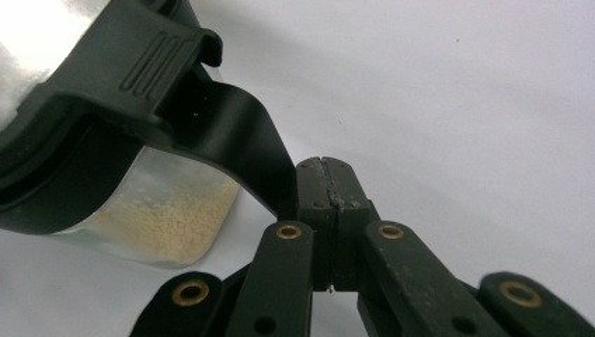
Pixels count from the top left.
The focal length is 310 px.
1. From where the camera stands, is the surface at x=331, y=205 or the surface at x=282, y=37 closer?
The surface at x=331, y=205
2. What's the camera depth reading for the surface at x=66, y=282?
13.7 centimetres
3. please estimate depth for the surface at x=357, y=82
15.7 centimetres
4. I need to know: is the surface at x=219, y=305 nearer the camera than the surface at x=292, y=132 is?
Yes
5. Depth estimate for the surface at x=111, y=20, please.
6.4 centimetres
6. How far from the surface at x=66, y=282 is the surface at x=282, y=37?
16.6 centimetres
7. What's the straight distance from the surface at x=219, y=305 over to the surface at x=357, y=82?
13.2 centimetres
